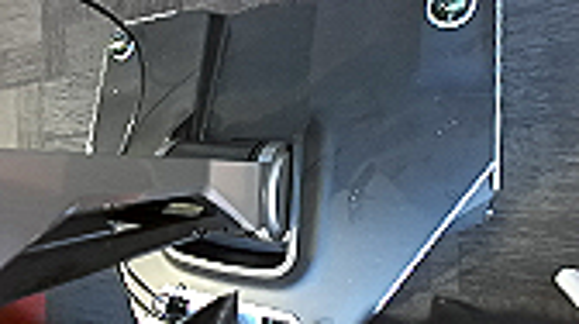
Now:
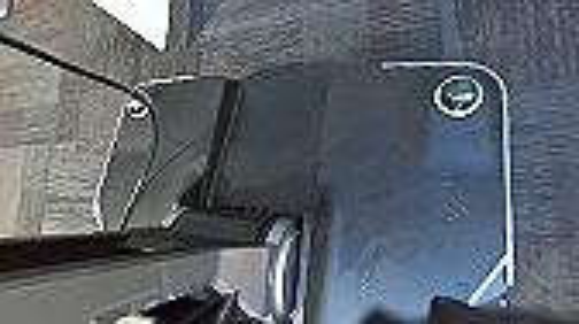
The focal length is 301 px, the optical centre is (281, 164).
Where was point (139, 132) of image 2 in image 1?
[125, 74]
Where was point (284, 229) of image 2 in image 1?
[274, 151]
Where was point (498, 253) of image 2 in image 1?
[484, 160]
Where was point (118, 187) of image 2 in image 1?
[110, 131]
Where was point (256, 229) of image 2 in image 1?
[246, 154]
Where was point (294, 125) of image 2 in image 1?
[283, 55]
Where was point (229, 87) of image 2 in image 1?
[214, 21]
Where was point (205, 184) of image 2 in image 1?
[196, 121]
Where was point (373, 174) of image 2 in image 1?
[364, 94]
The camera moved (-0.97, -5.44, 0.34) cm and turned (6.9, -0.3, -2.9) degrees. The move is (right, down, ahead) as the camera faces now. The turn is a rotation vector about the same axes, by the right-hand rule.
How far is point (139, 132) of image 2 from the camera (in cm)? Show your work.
In image 1: (125, 74)
Lens distortion: small
With the camera's turn undone = (125, 74) rotated by (-6.9, 0.3, 2.9) degrees = (135, 105)
Shift in y = 105 - 132 = -27 px
Pixels from centre = 105 - 164 = -59 px
Depth = (focal length * move down - pixels from centre * move ahead) / shift = (301 * (-5.44) - (-59) * 0.34) / (-27) = (-1637.44 - (-20.06)) / (-27) = -1617.38 / (-27) = 59.9 cm
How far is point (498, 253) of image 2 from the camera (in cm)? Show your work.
In image 1: (484, 160)
Lens distortion: small
With the camera's turn undone = (484, 160) rotated by (-6.9, 0.3, 2.9) degrees = (487, 207)
Shift in y = 207 - 253 = -46 px
Pixels from centre = 207 - 164 = 43 px
Depth = (focal length * move down - pixels from centre * move ahead) / shift = (301 * (-5.44) - 43 * 0.34) / (-46) = (-1637.44 - 14.62) / (-46) = -1652.06 / (-46) = 35.9 cm
